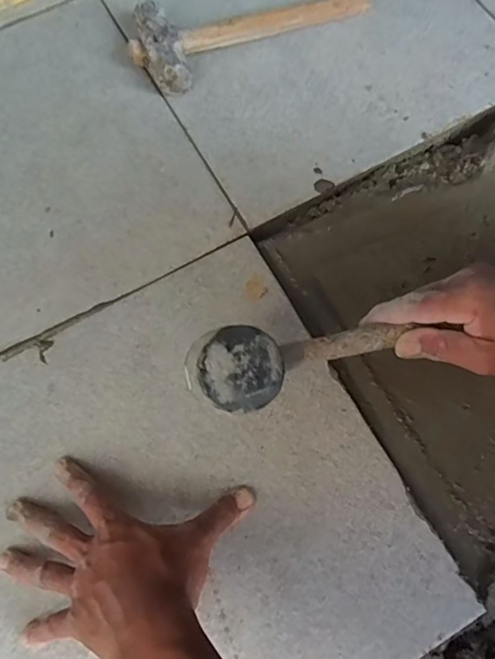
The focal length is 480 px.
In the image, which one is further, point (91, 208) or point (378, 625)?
point (91, 208)

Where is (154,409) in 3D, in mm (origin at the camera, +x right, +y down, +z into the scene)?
(-83, 76, 449)

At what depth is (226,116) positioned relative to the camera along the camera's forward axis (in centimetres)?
55.0

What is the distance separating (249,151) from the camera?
0.536 m

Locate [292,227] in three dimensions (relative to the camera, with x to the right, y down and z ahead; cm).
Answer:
(5.1, -10.7, 51.3)

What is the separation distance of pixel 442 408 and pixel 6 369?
415 mm

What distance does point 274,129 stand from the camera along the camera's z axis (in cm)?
54.1

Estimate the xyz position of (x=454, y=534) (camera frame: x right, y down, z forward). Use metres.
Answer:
(0.182, 0.179, 0.407)

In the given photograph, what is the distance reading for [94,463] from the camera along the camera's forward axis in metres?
0.438

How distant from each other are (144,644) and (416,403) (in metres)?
0.294

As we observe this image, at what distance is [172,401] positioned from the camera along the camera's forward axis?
0.449m

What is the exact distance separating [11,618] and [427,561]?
34.6cm

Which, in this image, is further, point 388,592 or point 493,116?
point 493,116

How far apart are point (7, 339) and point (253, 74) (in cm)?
39.9

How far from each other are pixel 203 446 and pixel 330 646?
19.0cm

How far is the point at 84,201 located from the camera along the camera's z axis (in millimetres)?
530

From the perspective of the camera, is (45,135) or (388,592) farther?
(45,135)

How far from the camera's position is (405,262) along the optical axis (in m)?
0.482

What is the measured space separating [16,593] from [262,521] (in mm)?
212

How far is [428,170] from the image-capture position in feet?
1.709

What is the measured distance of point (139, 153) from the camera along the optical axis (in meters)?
0.544
